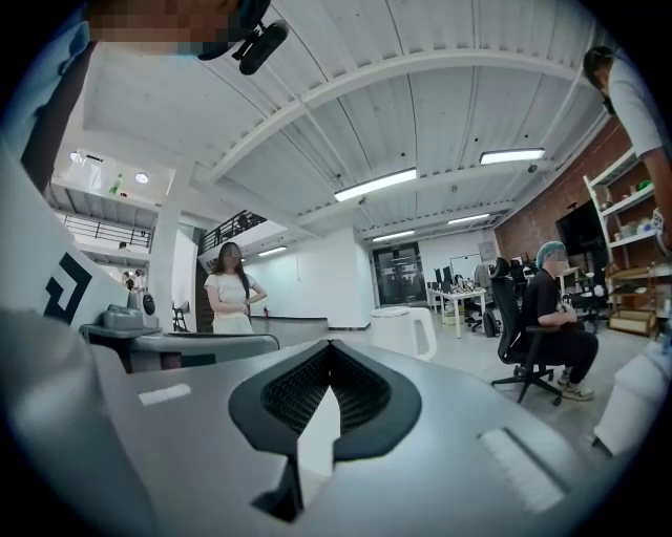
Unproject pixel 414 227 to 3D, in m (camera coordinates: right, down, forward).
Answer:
(2.321, -1.118, 4.257)

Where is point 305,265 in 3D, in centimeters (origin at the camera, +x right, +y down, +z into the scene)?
(-87.6, 0.7, 477.6)

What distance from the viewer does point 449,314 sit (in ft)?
9.940

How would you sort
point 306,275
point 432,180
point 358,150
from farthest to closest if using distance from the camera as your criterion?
point 306,275 > point 432,180 > point 358,150

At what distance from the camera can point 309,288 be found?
466.0 centimetres

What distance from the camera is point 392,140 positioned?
5.526ft

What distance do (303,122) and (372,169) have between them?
1273 mm

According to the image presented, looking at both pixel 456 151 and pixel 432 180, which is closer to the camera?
pixel 456 151

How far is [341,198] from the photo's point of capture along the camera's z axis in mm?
2300

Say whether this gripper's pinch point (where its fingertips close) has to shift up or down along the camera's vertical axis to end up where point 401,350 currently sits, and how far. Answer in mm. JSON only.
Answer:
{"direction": "down", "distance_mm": 190}

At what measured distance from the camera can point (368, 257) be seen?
17.292ft

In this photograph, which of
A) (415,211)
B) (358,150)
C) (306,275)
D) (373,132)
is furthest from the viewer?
(306,275)

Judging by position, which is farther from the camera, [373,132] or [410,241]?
[410,241]

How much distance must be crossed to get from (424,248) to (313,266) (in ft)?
11.932

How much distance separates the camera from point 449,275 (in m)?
2.647

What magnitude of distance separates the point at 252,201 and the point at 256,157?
0.881 m

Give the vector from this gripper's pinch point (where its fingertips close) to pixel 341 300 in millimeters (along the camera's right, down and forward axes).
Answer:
(219, 893, 4139)

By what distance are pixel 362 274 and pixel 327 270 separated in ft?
3.376

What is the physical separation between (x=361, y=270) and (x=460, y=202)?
325.3 centimetres

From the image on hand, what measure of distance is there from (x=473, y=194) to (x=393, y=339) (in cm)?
448.3

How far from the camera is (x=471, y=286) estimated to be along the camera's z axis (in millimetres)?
2391

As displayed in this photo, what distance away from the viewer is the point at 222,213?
185.42 inches

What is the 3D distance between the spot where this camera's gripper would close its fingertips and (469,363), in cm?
242.3

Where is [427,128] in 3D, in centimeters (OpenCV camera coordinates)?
(117.4, -171.9, 144.8)

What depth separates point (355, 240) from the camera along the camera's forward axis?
14.415 feet

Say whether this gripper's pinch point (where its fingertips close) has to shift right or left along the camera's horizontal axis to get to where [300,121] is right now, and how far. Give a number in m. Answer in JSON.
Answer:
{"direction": "left", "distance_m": 0.353}

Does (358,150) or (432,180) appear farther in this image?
(432,180)
